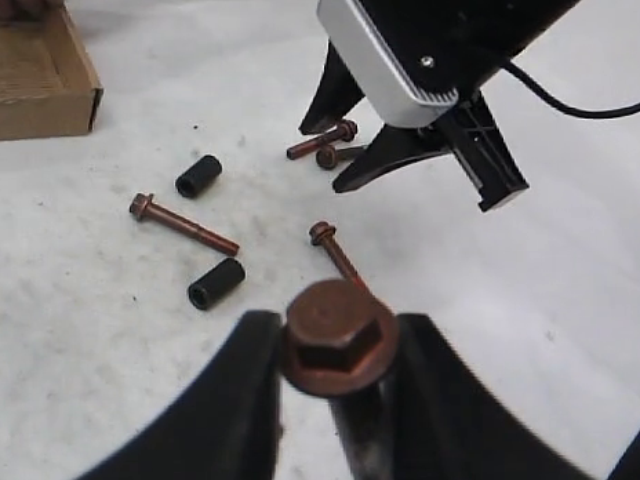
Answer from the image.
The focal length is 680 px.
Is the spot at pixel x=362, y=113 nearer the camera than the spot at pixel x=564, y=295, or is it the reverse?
the spot at pixel x=564, y=295
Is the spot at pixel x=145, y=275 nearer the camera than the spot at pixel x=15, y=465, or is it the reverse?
the spot at pixel x=15, y=465
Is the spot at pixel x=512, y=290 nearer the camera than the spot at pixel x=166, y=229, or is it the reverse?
the spot at pixel x=166, y=229
